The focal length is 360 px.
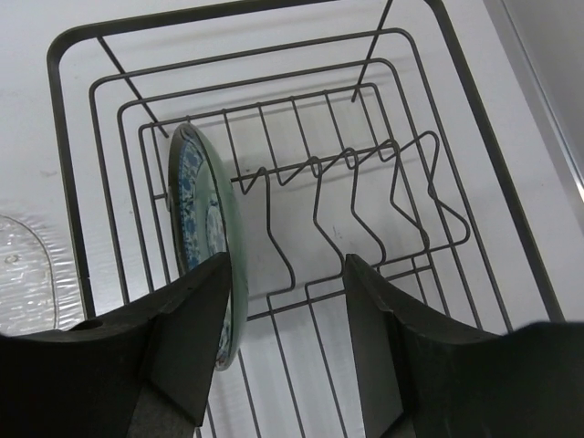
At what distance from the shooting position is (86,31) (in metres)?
0.21

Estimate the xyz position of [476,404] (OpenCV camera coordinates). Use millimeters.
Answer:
(23, 24, 45)

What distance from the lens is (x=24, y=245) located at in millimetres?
284

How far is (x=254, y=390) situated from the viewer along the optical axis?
281mm

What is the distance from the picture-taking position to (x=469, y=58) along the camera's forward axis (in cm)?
36.5

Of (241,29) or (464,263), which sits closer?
(464,263)

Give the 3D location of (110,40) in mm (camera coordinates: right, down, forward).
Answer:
(-174, -162, 326)

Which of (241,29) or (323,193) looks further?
(241,29)

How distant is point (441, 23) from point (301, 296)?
226 millimetres

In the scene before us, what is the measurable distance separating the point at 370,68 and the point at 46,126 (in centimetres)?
29.7

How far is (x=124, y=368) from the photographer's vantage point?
2.53 inches

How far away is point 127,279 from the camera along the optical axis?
0.944 feet

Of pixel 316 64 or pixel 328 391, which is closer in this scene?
pixel 328 391

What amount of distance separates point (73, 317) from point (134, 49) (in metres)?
0.24

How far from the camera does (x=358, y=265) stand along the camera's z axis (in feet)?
0.42

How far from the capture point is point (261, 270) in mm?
300

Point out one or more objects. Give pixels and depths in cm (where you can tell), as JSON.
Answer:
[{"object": "dish rack", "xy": [474, 137]}, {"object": "blue-green plate", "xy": [203, 219], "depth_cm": 25.3}]

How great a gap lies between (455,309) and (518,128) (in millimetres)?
194
